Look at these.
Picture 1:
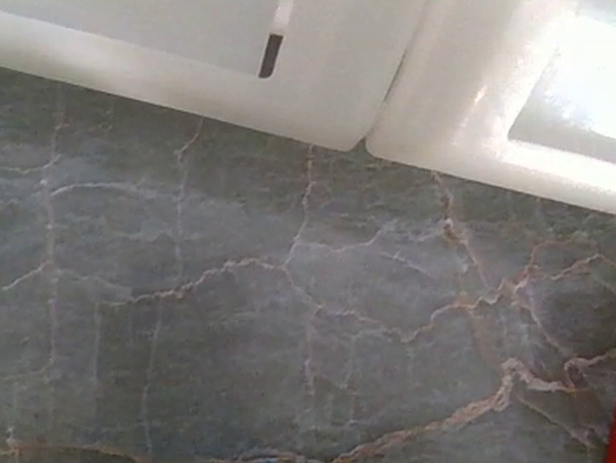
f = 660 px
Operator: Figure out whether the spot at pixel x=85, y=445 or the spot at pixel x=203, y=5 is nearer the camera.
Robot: spot at pixel x=203, y=5
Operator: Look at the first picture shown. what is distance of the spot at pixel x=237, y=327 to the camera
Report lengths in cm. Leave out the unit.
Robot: 11.3
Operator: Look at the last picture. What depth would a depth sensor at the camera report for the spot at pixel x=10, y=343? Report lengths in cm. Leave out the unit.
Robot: 10.5
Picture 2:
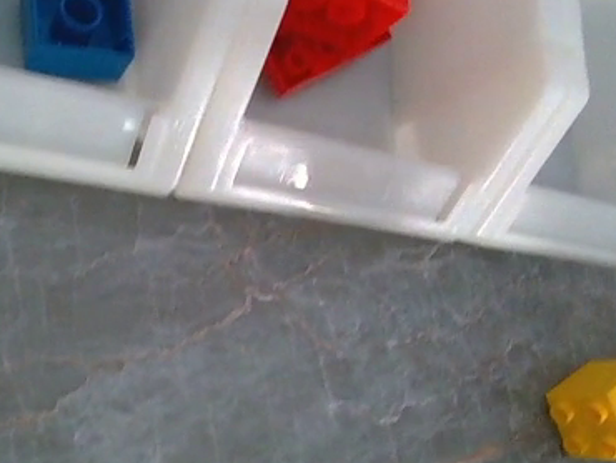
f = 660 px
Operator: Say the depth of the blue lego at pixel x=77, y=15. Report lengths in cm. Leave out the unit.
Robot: 21.1
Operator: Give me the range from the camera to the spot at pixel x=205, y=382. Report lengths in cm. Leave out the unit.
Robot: 22.4
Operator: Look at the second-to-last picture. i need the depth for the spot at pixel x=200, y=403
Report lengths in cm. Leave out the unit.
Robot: 11.0
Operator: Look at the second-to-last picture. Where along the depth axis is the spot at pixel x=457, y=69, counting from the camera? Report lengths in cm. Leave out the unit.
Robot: 8.2
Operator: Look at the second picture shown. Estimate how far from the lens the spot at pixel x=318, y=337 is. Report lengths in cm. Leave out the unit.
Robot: 25.4
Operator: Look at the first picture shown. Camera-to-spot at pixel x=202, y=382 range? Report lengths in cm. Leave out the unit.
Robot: 11.1
